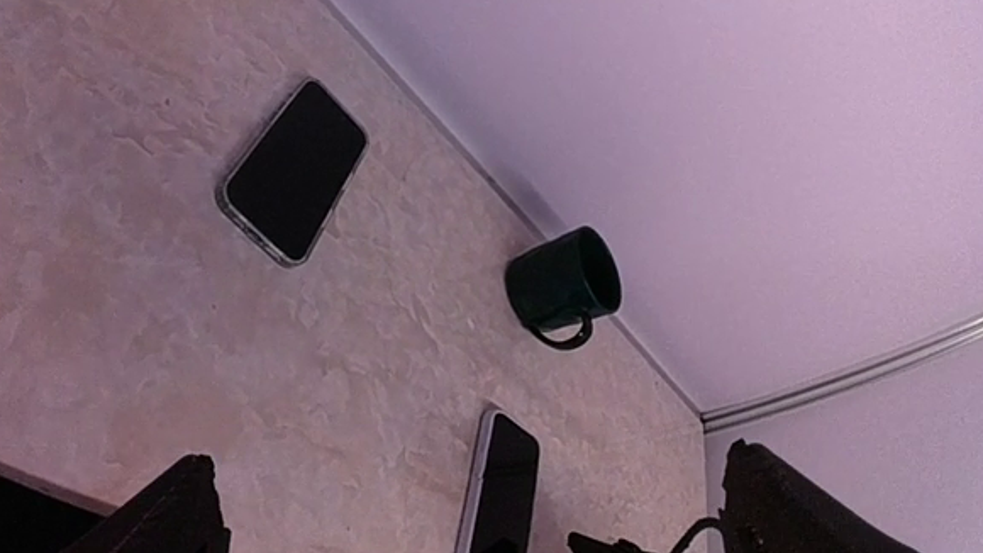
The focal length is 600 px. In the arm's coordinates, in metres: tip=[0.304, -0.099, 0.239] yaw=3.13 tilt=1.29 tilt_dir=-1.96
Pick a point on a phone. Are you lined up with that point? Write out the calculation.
Phone: at (283, 189)
Where the gripper would land if lowered vertically: (75, 503)
Error right in the image ≈ 0.081 m
Error up in the image ≈ 0.224 m
Image right, in the arm's axes = (cos(yaw), sin(yaw)) = (cos(3.13), sin(3.13)) = (-1.000, 0.012)
Image up, in the arm's axes = (-sin(yaw), cos(yaw)) = (-0.012, -1.000)
Move = error right * image right + error up * image up = 0.081 * (-1.000, 0.012) + 0.224 * (-0.012, -1.000) = (-0.084, -0.223) m
New position = tip + move = (0.304, -0.099) + (-0.084, -0.223) = (0.220, -0.322) m
Length of the move = sqrt((-0.084)^2 + (-0.223)^2) = 0.238 m
Lined up (within 0.02 m)? 0.238 >= 0.02, so no
